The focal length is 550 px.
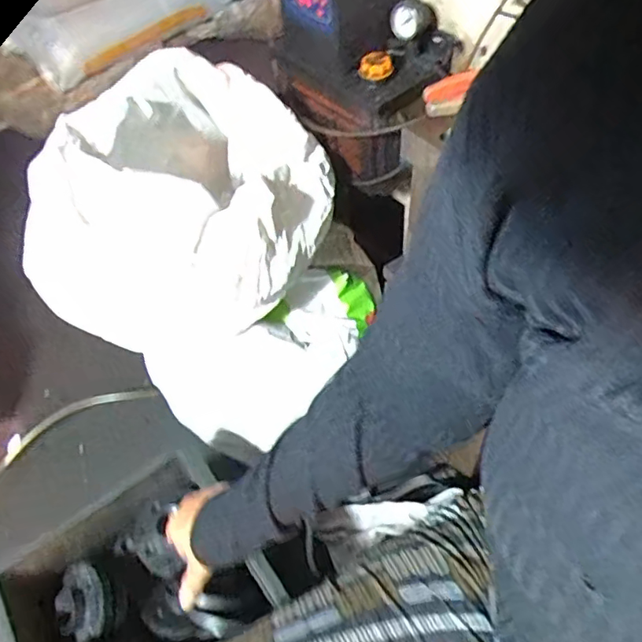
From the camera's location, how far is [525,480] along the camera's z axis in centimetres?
23.6

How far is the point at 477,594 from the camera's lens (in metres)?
0.422

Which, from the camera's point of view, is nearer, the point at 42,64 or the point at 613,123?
the point at 613,123

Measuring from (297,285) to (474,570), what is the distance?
45.4 centimetres

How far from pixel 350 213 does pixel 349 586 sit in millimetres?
699

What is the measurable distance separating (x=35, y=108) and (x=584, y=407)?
100.60 inches

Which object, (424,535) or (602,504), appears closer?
(602,504)

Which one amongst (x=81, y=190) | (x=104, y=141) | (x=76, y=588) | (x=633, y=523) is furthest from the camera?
(x=104, y=141)

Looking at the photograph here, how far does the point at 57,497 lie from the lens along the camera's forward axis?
0.969 meters

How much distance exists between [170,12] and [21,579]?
213.5 centimetres

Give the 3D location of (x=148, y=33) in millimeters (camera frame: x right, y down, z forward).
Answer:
(-661, -1101, 2095)

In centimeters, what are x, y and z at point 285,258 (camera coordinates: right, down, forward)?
(-4.4, -7.7, 67.4)

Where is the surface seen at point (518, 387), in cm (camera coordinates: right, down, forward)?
(8.4, 2.8, 23.3)

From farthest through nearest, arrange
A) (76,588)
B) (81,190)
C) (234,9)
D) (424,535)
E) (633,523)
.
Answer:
(234,9) > (76,588) > (81,190) > (424,535) > (633,523)

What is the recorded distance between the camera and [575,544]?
0.687ft

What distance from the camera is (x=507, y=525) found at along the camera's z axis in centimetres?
24.9

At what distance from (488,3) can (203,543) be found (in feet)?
2.343

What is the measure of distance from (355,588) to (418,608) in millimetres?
53

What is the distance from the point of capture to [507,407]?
0.251m

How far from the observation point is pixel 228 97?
2.432ft

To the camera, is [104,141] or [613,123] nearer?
[613,123]

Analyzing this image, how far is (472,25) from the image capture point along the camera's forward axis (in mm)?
694

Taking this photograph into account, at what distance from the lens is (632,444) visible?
0.570 ft
